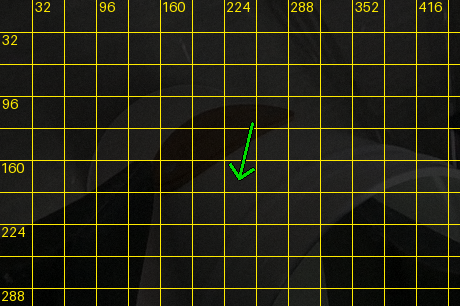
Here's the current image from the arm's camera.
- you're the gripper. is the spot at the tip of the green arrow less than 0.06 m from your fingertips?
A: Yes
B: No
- A: Yes
